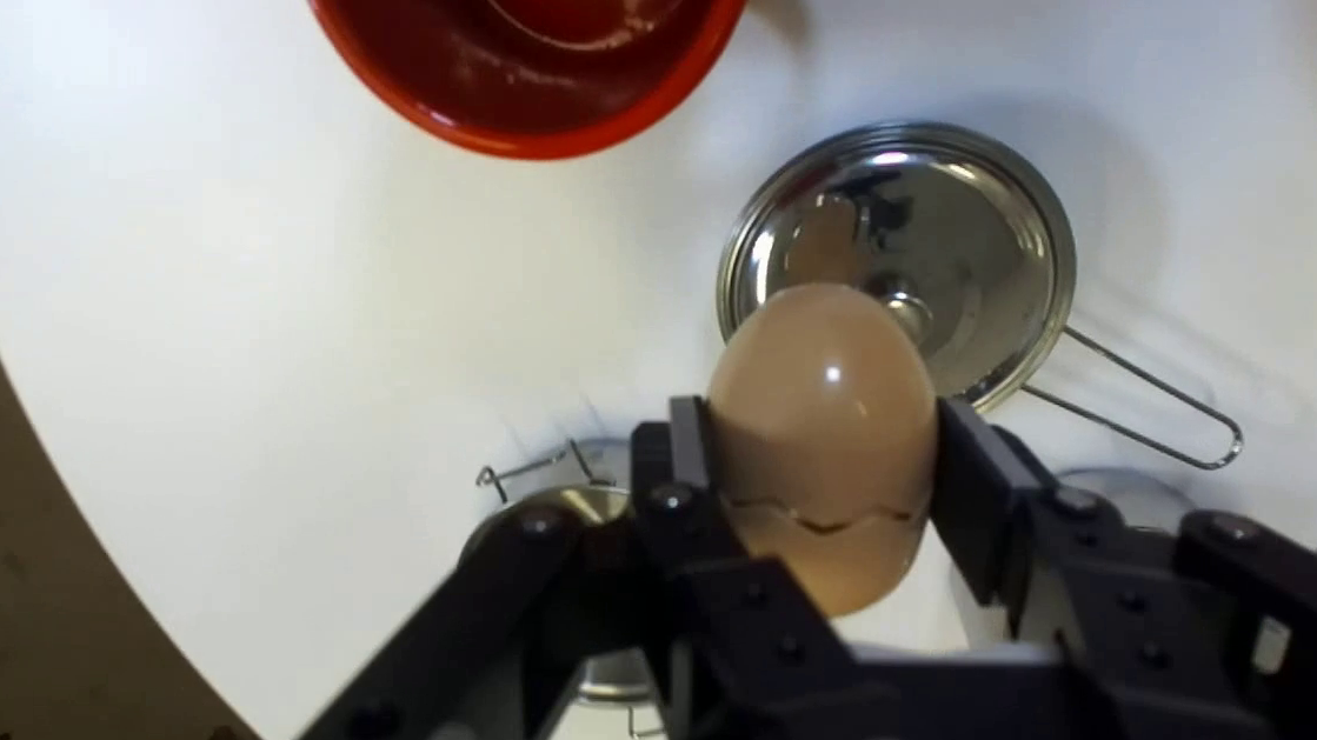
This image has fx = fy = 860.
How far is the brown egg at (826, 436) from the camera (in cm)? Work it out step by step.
True size ≈ 6.0 cm
Edge pixels: (804, 285), (853, 609)
Size in the image = √((853 - 804)² + (609 - 285)²) = 328 px
Depth = focal length × true size / size in the image = 860 × 6.0 / 328 = 15.7 cm
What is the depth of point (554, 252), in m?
0.284
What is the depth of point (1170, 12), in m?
0.232
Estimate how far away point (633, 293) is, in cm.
28.9
